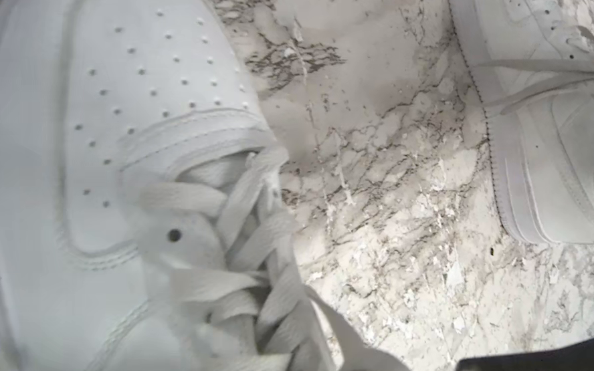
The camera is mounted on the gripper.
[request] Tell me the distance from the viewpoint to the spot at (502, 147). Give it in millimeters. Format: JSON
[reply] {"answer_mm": 376}
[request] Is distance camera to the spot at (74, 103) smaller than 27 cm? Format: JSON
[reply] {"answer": true}
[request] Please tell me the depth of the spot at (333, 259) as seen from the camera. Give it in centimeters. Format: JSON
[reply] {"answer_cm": 28}
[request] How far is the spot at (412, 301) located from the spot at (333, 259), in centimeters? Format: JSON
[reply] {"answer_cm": 8}
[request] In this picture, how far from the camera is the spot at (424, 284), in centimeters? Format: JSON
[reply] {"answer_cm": 33}
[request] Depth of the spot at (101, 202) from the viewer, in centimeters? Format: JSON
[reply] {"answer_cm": 15}
